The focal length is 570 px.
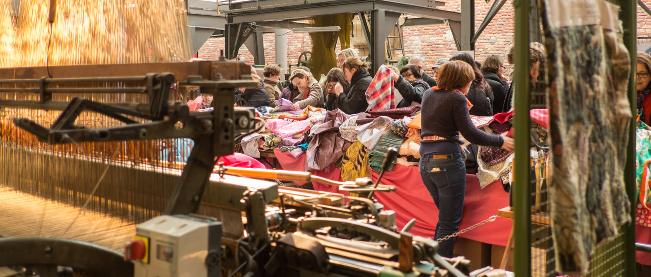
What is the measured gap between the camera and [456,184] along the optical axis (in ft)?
11.8

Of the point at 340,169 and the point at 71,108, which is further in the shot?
the point at 340,169

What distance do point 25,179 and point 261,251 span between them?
1.52 metres

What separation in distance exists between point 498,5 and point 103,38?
525cm

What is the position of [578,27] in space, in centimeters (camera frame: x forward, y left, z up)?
(144, -64, 28)

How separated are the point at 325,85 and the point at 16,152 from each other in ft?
12.8

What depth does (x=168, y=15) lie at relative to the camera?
6.29ft

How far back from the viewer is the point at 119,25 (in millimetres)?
1979

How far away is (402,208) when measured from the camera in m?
4.35

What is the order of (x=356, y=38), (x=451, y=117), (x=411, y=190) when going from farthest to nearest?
(x=356, y=38) → (x=411, y=190) → (x=451, y=117)

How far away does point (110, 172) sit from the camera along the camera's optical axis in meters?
2.20

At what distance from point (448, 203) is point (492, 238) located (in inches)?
15.3

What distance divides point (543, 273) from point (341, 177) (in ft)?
8.79

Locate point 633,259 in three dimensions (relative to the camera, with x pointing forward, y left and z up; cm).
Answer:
(199, -108, -43)

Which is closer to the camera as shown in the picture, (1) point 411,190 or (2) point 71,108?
(2) point 71,108

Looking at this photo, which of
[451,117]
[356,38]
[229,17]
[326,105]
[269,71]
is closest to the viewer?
[451,117]

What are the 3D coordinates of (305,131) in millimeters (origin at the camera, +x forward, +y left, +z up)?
(5040, 176, 58)

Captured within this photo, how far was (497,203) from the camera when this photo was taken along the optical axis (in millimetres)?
3710

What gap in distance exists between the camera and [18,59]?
2520mm

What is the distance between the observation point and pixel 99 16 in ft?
6.71

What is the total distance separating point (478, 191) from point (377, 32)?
332 centimetres

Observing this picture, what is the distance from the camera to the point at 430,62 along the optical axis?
514 inches

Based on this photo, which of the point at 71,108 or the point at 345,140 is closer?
the point at 71,108
